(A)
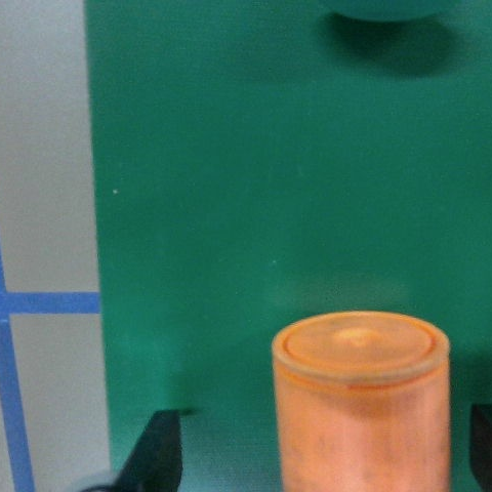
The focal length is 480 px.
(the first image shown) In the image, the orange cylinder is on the right.
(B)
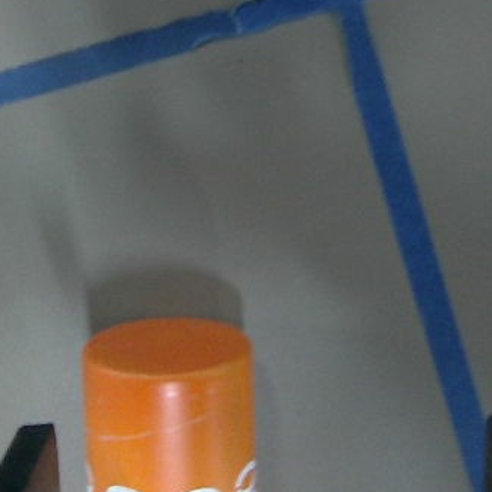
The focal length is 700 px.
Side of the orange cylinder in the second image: left.
